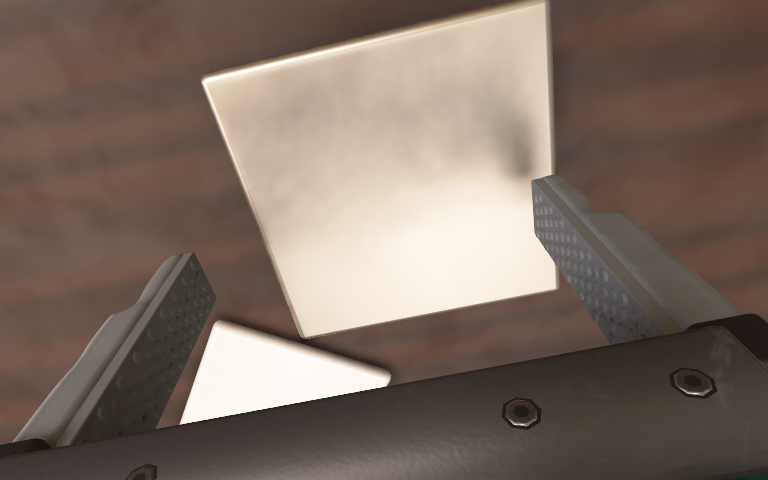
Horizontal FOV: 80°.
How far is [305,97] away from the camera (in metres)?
0.146

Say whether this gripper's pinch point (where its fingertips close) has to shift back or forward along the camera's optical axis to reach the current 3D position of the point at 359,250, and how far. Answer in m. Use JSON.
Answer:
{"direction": "forward", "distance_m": 0.021}

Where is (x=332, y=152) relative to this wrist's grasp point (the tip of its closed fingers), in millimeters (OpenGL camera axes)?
(-11, 30, -2)

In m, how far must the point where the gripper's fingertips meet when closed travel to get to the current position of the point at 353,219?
0.017

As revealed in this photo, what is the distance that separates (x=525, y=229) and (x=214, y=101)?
11.6 centimetres

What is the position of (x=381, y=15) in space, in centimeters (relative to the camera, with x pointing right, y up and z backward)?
(-0.1, 8.5, -17.3)

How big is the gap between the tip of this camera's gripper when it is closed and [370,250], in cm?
2.1

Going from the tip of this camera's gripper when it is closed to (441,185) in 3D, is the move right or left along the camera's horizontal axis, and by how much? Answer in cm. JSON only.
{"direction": "right", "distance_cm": 2.6}

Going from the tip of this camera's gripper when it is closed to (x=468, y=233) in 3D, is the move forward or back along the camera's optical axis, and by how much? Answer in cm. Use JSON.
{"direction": "forward", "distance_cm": 1.9}

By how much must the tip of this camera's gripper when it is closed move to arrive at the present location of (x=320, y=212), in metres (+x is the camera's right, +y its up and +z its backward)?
(-0.017, 0.011, -0.012)

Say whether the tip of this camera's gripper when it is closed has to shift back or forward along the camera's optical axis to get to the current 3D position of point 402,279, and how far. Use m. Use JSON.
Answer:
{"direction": "forward", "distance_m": 0.028}

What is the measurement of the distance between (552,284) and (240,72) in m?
0.138

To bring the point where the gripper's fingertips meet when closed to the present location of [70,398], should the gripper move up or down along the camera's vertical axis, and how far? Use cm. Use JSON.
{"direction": "down", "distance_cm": 3.3}

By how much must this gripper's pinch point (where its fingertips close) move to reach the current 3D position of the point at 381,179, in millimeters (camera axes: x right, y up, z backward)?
(5, 22, -7)

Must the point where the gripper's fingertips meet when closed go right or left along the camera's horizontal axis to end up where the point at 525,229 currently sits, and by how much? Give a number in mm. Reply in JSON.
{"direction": "right", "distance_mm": 59}

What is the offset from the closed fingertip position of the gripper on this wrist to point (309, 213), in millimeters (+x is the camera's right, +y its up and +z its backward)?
(-20, 10, -12)

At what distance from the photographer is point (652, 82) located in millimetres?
189

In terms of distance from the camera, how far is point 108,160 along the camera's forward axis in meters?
0.196

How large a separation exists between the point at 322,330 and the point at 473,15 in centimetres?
12.9

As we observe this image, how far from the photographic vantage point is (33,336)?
0.787 feet
